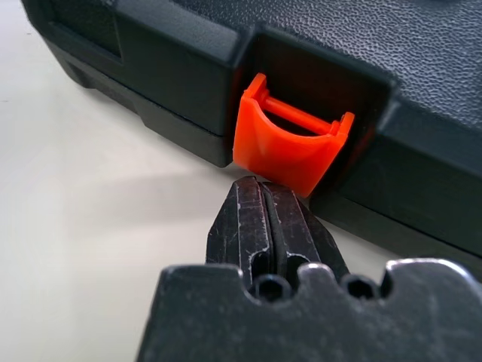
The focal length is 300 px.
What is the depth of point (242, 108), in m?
0.07
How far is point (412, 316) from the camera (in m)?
0.05
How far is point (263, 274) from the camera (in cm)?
6.3
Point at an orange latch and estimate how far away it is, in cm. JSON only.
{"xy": [290, 147], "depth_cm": 7.2}
